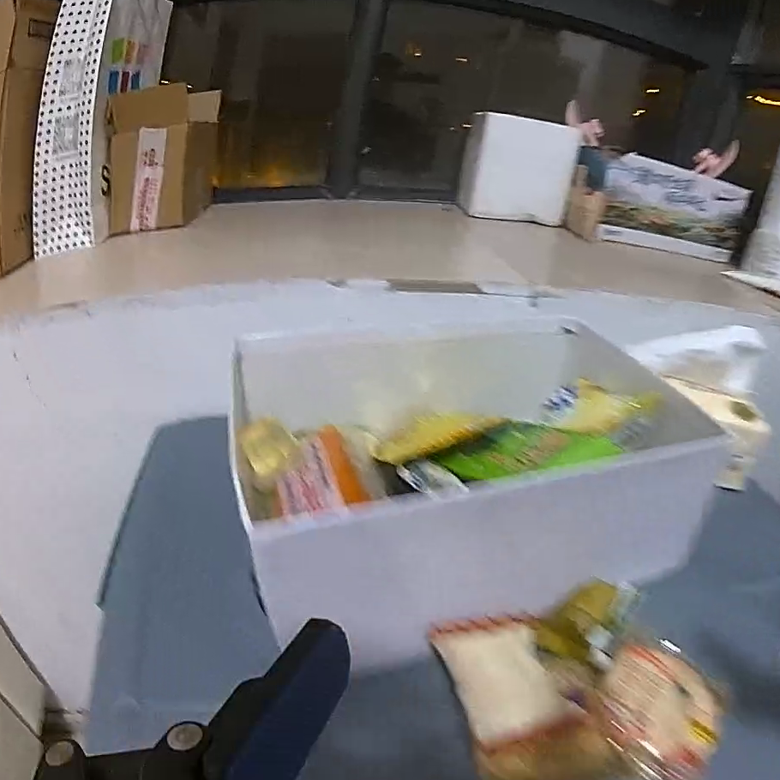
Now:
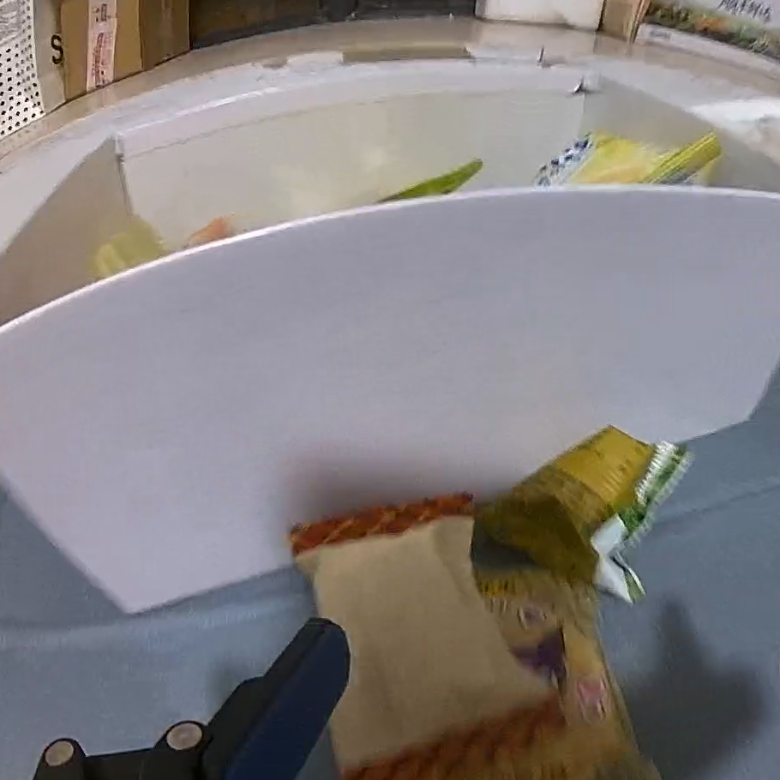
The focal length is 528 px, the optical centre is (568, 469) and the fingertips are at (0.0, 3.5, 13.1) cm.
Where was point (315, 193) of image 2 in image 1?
[383, 402]
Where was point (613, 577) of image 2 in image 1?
[603, 659]
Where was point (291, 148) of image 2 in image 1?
[368, 370]
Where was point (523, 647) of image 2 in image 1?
[563, 691]
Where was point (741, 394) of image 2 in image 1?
[674, 552]
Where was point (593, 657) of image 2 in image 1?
[598, 698]
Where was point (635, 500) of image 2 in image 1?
[614, 618]
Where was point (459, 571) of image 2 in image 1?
[528, 652]
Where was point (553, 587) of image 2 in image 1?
[570, 665]
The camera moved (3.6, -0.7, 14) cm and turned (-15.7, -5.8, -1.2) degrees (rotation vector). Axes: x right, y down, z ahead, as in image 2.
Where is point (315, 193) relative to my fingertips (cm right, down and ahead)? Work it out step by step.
Same point in image 1: (383, 402)
Lens distortion: too large to triangulate
Depth by eye ≈ 24.3 cm
Right of the camera ≈ -14.3 cm
Down from the camera ≈ -15.6 cm
From the fingertips = (right, down, depth) - fingertips = (-14.3, -15.6, 24.3) - (0.0, 3.5, 13.1) = (-14.3, -19.1, 11.2) cm
Between the fingers? no
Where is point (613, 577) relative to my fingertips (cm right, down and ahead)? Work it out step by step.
Same point in image 1: (603, 659)
Lens distortion: too large to triangulate
Depth by eye ≈ 16.6 cm
Right of the camera = (x - centre x) * depth / focal length = (613 - 568) * 16.6 / 528 = 1.4 cm
Down from the camera = (y - centre y) * depth / focal length = (577 - 469) * 16.6 / 528 = 3.4 cm
From the fingertips = (right, down, depth) - fingertips = (1.4, 3.4, 16.6) - (0.0, 3.5, 13.1) = (1.4, -0.1, 3.5) cm
Between the fingers? no
